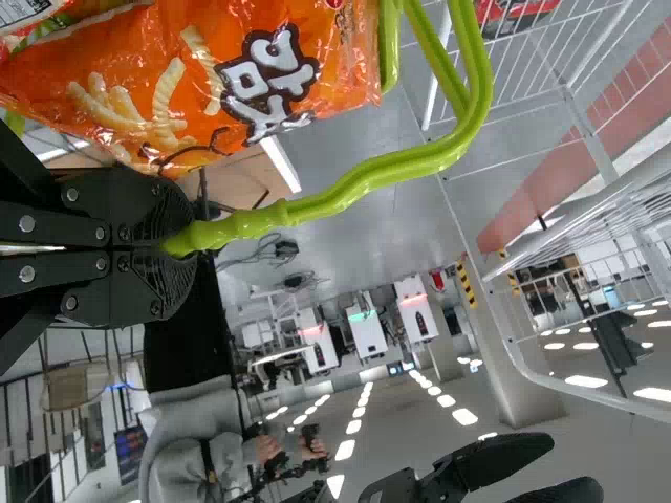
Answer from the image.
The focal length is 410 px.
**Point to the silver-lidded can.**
I can't find the silver-lidded can in this picture.

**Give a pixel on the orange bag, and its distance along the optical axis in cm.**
[116, 64], 20 cm

